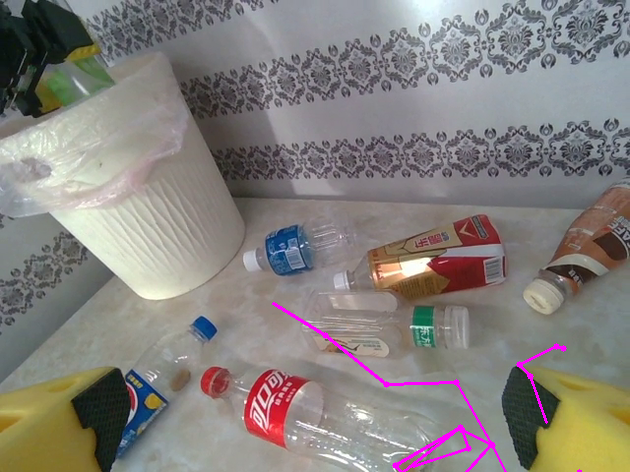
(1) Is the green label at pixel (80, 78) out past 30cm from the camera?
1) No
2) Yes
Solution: 2
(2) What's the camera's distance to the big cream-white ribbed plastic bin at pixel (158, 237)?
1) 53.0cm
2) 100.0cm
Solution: 1
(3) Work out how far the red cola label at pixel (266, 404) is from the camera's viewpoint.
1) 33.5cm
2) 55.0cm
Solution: 1
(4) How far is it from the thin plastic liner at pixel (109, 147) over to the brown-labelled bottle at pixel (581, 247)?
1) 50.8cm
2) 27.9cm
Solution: 1
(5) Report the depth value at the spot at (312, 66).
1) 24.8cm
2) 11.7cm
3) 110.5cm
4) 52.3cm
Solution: 4
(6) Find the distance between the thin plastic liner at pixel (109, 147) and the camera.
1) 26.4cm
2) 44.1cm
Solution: 2
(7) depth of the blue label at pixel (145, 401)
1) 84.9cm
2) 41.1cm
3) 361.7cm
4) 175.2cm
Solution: 2
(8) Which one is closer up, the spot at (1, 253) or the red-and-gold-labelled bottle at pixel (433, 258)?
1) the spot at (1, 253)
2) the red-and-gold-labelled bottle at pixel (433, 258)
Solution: 2
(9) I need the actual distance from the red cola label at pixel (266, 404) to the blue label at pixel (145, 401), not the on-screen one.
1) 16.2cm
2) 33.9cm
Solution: 1
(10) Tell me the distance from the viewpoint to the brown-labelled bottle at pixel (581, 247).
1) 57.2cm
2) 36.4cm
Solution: 2
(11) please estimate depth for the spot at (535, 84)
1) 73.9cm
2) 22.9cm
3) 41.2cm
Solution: 3
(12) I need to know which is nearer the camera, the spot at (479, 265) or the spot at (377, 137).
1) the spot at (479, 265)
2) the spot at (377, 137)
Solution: 1
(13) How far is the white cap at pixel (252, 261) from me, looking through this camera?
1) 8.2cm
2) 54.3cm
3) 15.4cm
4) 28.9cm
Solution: 2
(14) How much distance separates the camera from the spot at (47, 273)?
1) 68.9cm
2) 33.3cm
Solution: 1
